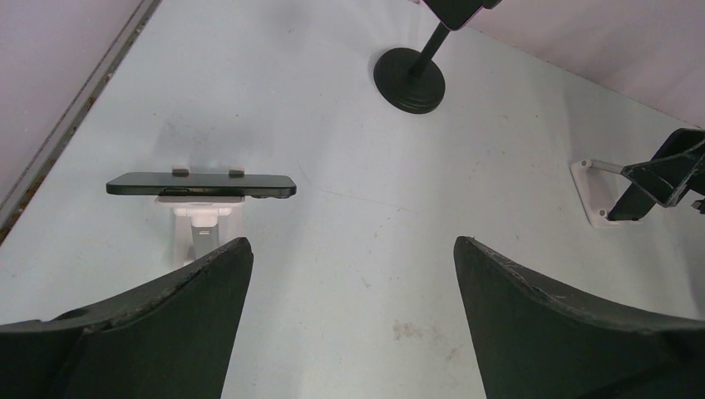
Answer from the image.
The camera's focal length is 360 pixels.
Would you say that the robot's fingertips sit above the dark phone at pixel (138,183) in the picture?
No.

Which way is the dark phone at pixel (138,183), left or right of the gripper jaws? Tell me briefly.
I'd say left.

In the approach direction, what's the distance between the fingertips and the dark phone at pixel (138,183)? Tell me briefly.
10.6cm from the fingertips.

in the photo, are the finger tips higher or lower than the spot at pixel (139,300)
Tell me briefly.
In the photo, the finger tips appear higher than the spot at pixel (139,300).

